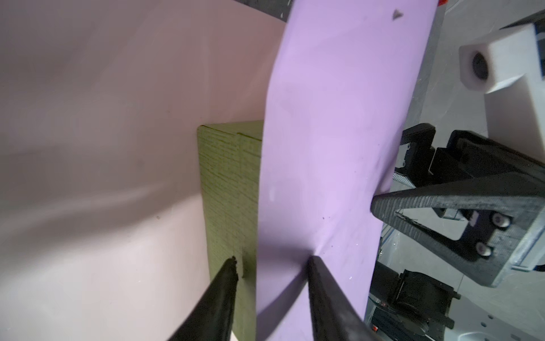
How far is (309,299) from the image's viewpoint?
0.09 m

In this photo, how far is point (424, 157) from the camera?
0.20 meters

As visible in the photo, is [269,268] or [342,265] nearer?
[269,268]

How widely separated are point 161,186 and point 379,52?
0.393 feet

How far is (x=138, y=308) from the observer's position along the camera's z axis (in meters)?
0.12

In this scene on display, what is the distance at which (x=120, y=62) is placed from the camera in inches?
3.36

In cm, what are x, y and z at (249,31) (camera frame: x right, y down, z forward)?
(-1.5, -7.9, 12.4)

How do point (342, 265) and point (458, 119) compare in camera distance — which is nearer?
point (342, 265)

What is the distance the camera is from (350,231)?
0.389 ft

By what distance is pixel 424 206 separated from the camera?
0.12 m

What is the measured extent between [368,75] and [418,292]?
0.43 metres

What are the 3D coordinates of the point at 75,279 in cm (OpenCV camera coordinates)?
(-9.5, 5.3, 9.2)

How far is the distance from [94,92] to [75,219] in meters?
0.06

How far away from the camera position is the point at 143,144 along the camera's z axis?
3.87 inches

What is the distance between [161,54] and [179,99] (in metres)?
0.02

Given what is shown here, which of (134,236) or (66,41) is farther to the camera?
(134,236)

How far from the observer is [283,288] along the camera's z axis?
7.9cm

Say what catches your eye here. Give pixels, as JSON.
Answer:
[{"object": "matte olive-green cuboid gift box", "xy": [230, 189]}]
